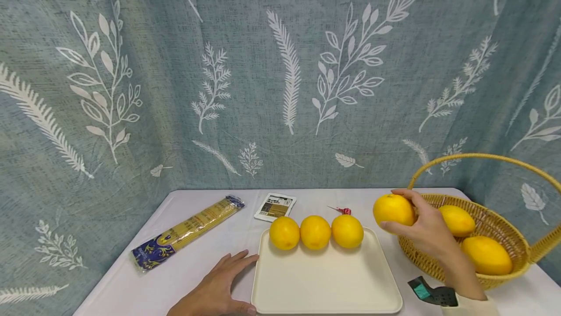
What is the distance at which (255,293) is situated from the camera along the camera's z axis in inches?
17.76

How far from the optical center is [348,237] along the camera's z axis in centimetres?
50.7

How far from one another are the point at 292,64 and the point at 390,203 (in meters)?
0.398

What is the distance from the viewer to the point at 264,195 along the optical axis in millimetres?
721

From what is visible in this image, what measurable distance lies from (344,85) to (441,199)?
1.435 feet

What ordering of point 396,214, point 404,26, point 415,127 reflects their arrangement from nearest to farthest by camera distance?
point 396,214 < point 404,26 < point 415,127

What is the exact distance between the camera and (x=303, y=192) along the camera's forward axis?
74.5 centimetres

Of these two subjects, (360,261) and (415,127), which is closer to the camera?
(360,261)

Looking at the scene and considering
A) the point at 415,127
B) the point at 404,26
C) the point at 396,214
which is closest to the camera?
the point at 396,214

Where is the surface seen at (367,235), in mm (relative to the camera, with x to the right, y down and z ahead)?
(206, 230, 575)

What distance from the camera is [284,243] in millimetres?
508

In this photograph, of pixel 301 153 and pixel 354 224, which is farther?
pixel 301 153

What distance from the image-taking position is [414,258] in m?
0.498

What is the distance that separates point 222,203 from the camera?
65.7 cm

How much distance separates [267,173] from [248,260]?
0.974 feet

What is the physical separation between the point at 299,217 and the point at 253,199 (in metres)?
0.173

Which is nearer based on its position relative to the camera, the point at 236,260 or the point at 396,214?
the point at 396,214

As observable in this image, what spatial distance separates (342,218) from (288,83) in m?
0.397

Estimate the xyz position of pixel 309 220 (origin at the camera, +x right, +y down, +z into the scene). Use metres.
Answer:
(0.049, 0.175, 0.537)

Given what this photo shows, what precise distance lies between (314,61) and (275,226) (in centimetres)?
44.8

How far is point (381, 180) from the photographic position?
0.730 meters

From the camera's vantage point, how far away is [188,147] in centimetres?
66.4

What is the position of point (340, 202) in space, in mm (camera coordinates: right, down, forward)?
(163, 160, 697)
